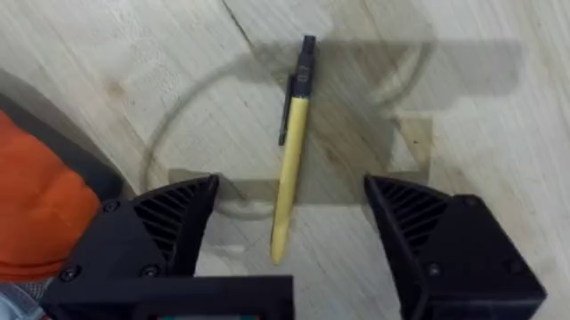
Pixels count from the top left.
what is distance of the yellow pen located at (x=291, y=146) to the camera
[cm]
~19.5 cm
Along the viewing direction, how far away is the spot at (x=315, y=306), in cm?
~23.8 cm
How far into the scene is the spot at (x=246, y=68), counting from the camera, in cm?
~19.3 cm
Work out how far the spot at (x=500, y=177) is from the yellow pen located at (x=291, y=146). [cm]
~13.4 cm
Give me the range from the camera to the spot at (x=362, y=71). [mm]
~191 mm
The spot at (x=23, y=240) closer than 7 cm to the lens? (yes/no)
no
